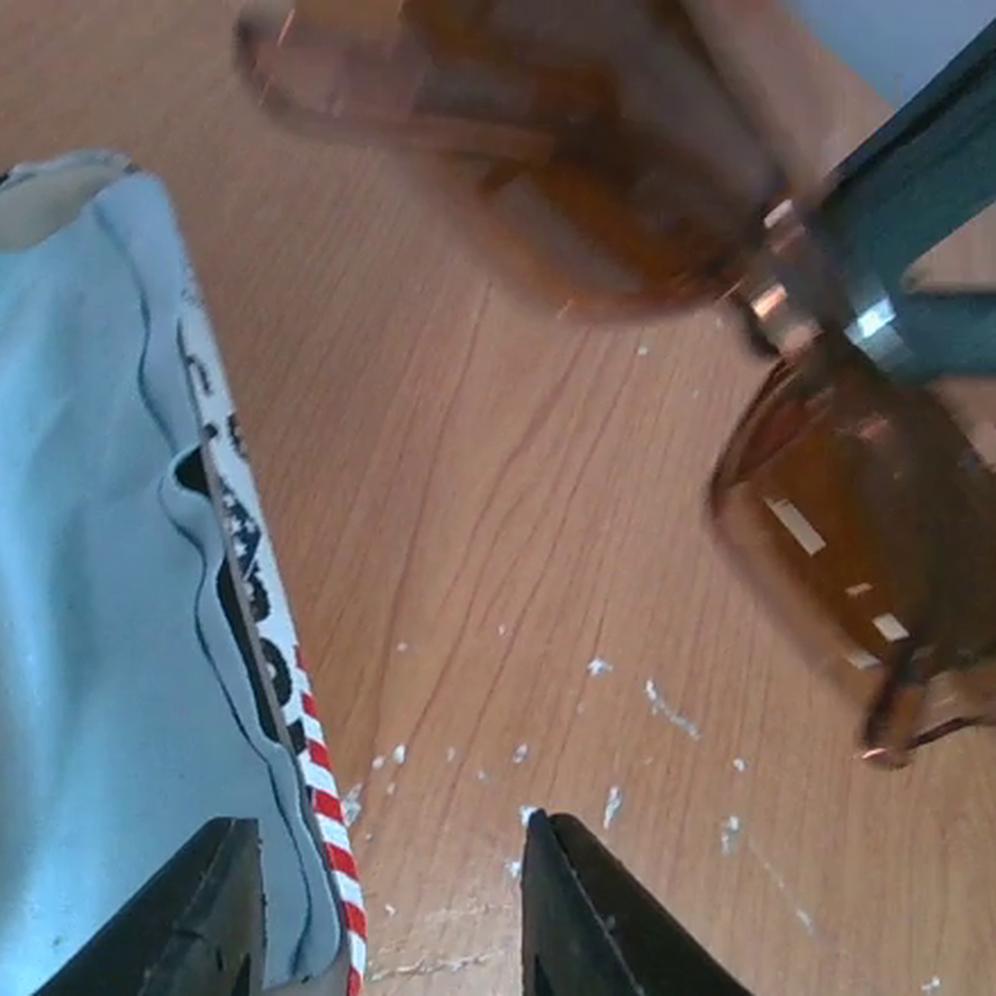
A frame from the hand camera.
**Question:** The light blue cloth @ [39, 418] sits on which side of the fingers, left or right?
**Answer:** The light blue cloth @ [39, 418] lies to the gripper's left.

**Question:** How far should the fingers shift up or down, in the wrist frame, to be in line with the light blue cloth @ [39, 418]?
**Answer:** Viewed through the wrist-mounted camera, the light blue cloth @ [39, 418] is displaced vertically from the gripper's boresight by 3 centimetres up.

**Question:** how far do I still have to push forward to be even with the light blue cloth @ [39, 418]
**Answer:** Only counting the approach direction, the light blue cloth @ [39, 418] is forward of the fingertip plane by 8 centimetres.

